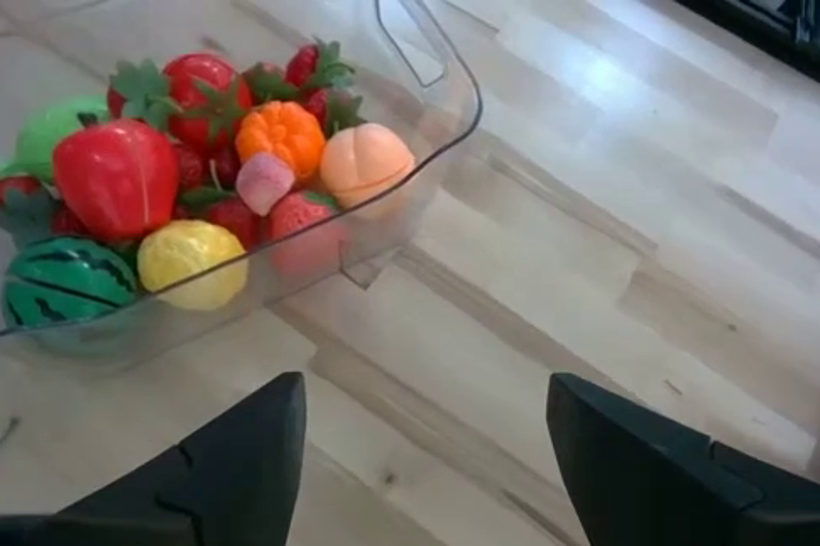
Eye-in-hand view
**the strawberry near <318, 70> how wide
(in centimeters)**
3.5cm

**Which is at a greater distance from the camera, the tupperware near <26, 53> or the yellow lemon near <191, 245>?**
the tupperware

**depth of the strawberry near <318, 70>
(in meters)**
0.346m

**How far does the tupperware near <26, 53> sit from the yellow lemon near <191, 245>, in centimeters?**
22.1cm

